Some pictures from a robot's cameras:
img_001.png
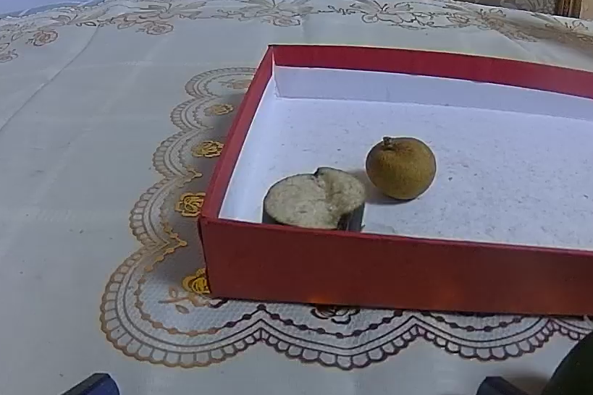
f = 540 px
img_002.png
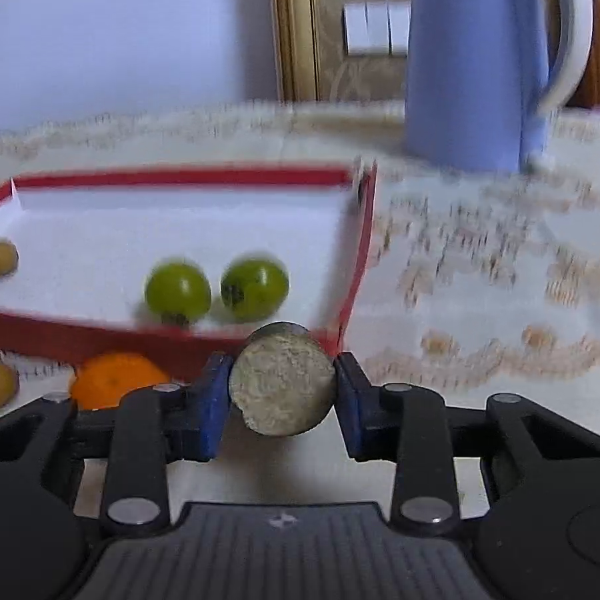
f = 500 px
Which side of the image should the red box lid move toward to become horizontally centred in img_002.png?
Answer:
right
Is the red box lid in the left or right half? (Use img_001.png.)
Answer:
right
